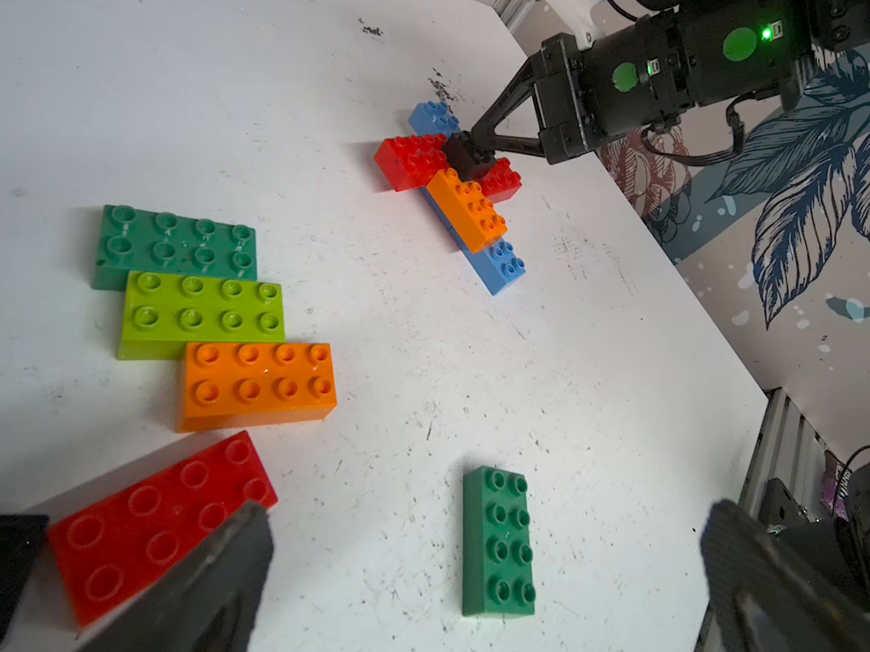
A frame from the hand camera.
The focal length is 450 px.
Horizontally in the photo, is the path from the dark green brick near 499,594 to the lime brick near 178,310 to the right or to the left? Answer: left
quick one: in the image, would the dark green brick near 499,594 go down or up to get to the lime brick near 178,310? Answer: up
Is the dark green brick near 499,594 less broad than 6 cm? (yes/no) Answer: yes
